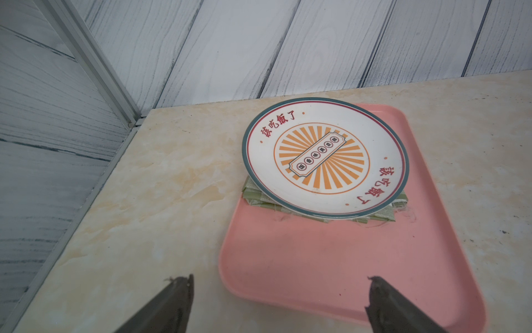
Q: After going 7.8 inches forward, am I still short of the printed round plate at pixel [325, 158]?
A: no
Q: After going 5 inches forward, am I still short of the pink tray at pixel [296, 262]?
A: no
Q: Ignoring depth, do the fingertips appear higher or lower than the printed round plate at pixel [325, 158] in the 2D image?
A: lower
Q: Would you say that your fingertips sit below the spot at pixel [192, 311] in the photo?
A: no
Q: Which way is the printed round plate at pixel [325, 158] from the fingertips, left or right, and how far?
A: right 6.9 centimeters
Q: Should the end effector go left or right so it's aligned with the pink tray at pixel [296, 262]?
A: right
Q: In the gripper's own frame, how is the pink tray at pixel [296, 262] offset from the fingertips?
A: right 2.3 centimeters, down 6.1 centimeters, forward 6.0 centimeters
